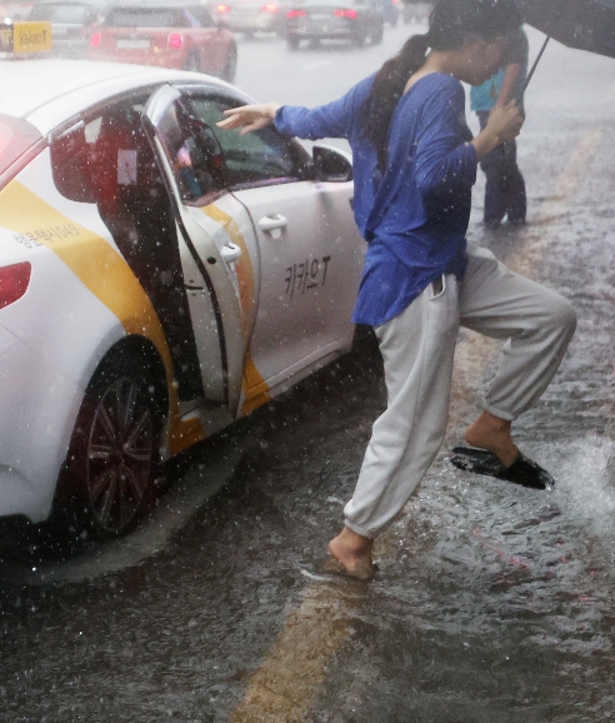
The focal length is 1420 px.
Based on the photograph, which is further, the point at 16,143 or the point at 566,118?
the point at 566,118

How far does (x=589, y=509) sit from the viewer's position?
4797mm

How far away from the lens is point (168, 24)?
23935 millimetres

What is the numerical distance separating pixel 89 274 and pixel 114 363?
0.28 meters

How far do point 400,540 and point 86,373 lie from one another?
1186 millimetres

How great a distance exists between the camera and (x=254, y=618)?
3.93 meters

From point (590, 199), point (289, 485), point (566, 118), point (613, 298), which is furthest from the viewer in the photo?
point (566, 118)

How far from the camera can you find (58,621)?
3886 mm

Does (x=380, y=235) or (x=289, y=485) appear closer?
(x=380, y=235)

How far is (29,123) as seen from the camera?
4250 mm

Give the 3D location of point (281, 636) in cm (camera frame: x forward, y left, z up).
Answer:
(382, 7, -74)

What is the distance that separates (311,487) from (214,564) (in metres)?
0.79

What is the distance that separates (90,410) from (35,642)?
27.1 inches

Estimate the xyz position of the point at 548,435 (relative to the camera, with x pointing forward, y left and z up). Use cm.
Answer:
(566, -96, -30)

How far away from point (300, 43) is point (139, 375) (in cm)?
3596

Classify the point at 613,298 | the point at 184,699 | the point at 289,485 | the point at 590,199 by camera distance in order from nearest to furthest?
1. the point at 184,699
2. the point at 289,485
3. the point at 613,298
4. the point at 590,199

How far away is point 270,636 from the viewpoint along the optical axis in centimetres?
382

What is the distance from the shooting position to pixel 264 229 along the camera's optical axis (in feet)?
17.0

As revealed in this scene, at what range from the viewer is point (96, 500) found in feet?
13.9

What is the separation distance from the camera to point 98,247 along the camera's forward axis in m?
4.20

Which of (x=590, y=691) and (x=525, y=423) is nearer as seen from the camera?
(x=590, y=691)

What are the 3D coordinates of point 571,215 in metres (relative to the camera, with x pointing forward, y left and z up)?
(10.96, -2.04, 1.13)

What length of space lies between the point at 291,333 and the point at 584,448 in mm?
1219
